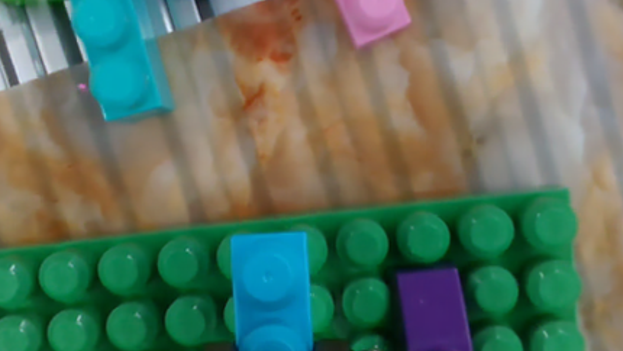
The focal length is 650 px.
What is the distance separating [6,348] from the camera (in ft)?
1.138

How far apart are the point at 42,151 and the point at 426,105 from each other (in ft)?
0.740

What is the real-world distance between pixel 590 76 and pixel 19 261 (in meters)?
0.334

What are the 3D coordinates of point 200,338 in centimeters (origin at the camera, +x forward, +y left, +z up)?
(34.9, 6.0, -8.8)

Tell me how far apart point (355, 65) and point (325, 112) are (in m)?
0.032

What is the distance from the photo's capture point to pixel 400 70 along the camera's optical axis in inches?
14.93

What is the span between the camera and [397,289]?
34.3 cm

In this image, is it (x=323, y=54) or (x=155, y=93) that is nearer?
(x=155, y=93)

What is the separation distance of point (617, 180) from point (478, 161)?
0.260ft

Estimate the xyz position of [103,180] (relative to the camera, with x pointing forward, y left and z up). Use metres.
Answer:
(0.380, 0.122, -0.003)

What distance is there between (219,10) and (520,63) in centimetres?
17.5

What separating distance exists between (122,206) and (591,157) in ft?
0.895

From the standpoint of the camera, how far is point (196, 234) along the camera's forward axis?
360 mm

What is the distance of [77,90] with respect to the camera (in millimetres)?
377

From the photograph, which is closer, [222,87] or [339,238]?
[339,238]

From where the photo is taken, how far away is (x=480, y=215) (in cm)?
34.0

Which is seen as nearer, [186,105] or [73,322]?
[73,322]

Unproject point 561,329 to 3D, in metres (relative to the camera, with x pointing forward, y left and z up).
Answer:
(0.345, -0.129, -0.080)

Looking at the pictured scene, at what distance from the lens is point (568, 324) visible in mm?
347

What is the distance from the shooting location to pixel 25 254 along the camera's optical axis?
35.6cm

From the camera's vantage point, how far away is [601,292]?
38.8cm
